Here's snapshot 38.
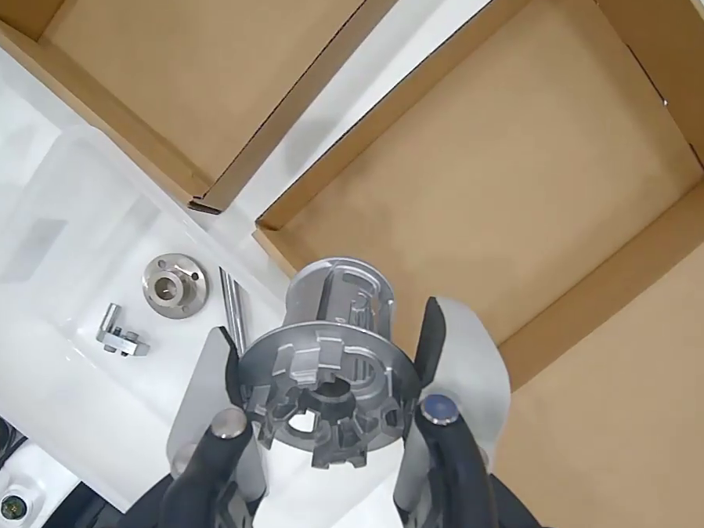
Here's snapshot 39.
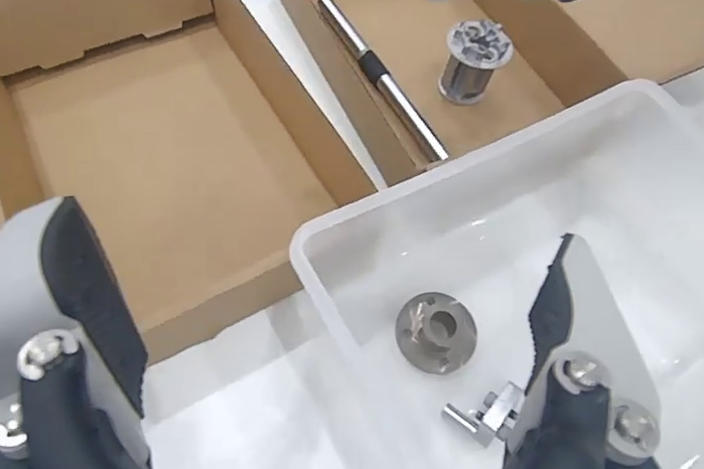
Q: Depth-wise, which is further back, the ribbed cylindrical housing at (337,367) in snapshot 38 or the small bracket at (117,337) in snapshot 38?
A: The more distant is the small bracket.
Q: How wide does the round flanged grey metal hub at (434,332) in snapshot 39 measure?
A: Maybe 55 mm.
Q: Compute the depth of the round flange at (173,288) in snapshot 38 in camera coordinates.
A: Approximately 325 mm.
